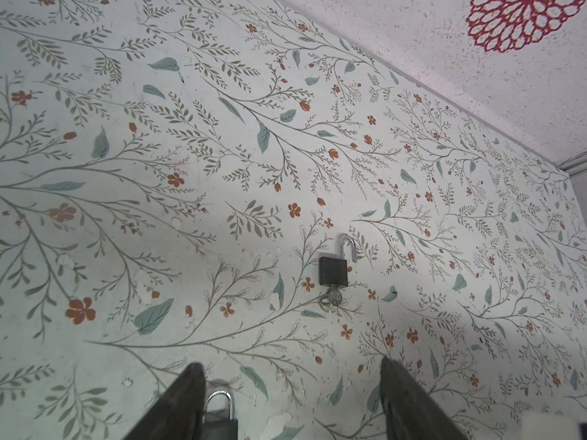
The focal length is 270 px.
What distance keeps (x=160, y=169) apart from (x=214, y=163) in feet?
0.172

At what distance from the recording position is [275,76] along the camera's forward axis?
0.372 meters

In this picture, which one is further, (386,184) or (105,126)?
(386,184)

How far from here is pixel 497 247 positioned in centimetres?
45.0

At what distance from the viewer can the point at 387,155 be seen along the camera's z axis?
413mm

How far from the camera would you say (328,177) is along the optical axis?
13.84 inches

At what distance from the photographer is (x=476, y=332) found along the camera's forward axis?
36.7cm

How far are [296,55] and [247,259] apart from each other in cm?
30.1

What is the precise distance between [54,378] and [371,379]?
0.885 feet

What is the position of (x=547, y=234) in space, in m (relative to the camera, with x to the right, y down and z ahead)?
(0.501, 0.027, 0.530)

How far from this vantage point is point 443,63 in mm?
534

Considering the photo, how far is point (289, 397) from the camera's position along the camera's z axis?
0.808 feet

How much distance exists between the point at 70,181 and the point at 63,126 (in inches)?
2.04

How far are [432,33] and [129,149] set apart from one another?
0.533 m

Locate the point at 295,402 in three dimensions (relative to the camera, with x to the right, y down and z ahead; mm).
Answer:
(2, 156, 247)

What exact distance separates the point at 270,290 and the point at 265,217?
0.073 meters

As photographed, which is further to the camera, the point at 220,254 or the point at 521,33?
the point at 521,33

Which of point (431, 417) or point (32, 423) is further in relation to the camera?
point (32, 423)

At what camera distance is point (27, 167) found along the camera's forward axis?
0.225m

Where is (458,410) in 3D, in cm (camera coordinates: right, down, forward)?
(19.2, 20.8, 31.4)

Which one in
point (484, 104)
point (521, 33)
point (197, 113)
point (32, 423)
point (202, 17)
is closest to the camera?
point (32, 423)

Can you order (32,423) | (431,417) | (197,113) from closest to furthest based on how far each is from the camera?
(431,417) → (32,423) → (197,113)

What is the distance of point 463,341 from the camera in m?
0.352
